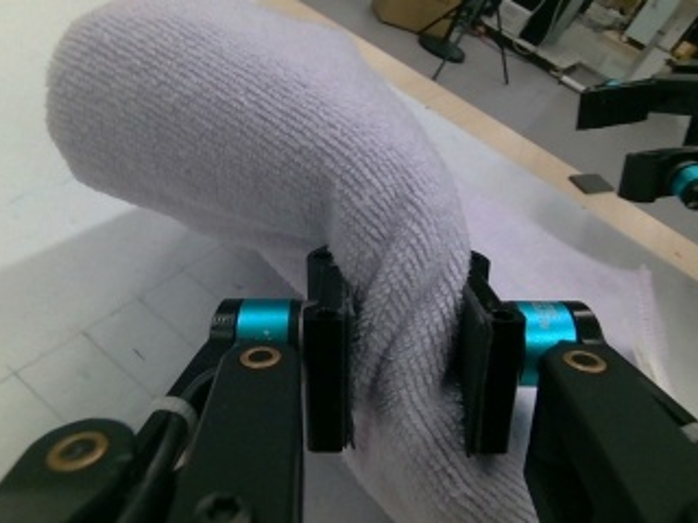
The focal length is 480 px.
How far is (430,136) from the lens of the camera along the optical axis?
1.015 ft

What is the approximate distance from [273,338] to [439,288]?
3.1cm

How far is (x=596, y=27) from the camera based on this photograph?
372.6 centimetres

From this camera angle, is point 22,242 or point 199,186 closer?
point 199,186

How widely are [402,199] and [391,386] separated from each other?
3.4cm

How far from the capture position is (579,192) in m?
0.370

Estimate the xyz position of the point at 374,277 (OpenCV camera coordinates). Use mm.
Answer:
(5, 3, 88)

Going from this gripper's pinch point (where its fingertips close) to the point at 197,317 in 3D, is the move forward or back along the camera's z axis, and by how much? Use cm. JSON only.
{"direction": "forward", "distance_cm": 4.3}

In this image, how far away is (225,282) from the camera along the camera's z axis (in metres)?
0.171

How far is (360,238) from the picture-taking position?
88 mm

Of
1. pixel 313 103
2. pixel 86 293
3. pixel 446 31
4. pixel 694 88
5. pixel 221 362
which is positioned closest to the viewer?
pixel 221 362

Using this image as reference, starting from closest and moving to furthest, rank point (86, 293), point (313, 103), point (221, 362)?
1. point (221, 362)
2. point (313, 103)
3. point (86, 293)

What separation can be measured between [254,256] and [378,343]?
108mm

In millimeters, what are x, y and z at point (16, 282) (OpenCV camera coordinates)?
(-102, 6, 144)

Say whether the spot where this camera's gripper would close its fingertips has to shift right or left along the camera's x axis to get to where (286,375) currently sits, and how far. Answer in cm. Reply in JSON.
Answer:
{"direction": "left", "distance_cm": 1.8}

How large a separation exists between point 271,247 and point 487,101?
7.647ft

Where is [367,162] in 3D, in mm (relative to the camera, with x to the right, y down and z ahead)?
(3, -19, 89)

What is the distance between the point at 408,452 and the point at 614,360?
0.119 ft

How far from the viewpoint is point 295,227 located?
0.098m

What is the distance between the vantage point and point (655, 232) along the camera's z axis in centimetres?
36.1

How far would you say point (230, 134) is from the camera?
0.088 meters

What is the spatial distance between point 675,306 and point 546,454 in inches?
9.93

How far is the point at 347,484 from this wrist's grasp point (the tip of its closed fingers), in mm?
62

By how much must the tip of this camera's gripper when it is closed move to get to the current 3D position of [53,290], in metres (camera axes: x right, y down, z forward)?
(-0.101, 0.002, 0.032)

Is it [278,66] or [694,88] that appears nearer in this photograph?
[278,66]

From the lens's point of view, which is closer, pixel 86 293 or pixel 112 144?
pixel 112 144

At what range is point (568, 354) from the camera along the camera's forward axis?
2.77 inches
